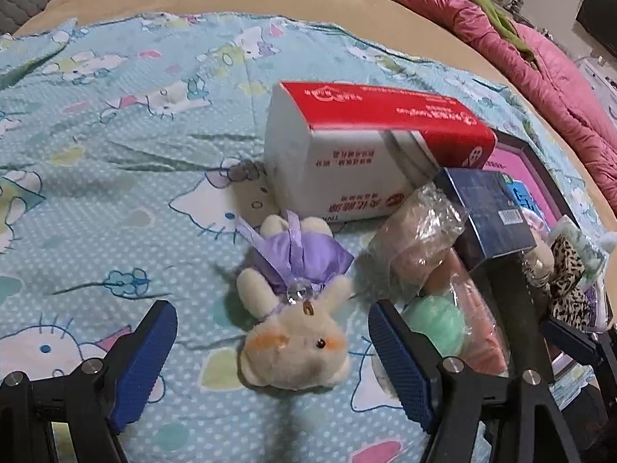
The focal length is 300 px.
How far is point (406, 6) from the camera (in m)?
0.844
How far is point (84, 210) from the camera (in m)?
0.192
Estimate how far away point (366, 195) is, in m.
0.201
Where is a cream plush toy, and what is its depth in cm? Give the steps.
Location: (295, 284)
Endpoints: (241, 300), (344, 301)
Apparent size = sqrt((344 - 241)^2 + (301 - 300)^2) = 103 px
Actual size: about 5.8 cm
Depth = focal length * actual size / apparent size = 300 * 5.8 / 103 = 16.9 cm
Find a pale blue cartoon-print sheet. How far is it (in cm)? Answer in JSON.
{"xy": [78, 178], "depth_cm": 20.0}
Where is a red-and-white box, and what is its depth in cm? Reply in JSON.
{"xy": [347, 151], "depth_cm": 16.7}
